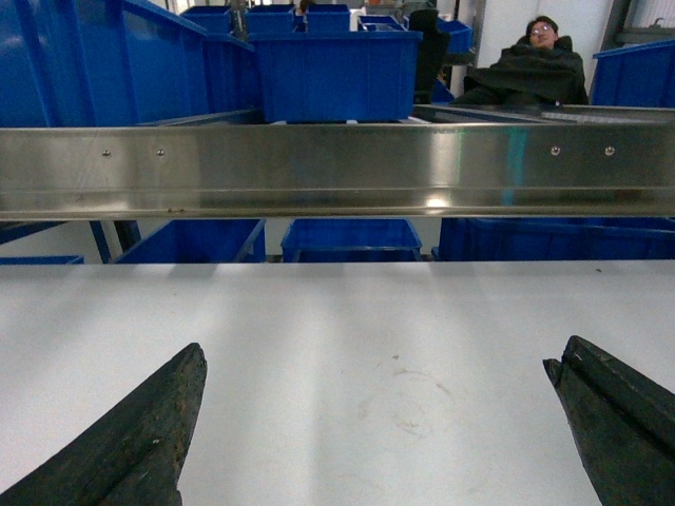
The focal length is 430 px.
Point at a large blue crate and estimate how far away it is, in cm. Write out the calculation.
Position in the image: (352, 74)
Edge pixels: (260, 77), (413, 75)
Apparent size = sqrt((413 - 260)**2 + (77 - 75)**2) = 153 px
Actual size ~ 31.5 cm
Depth = focal length * actual size / apparent size = 430 * 31.5 / 153 = 88.5 cm
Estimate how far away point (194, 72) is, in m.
0.761
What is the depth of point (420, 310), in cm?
46.2
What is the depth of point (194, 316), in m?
0.454
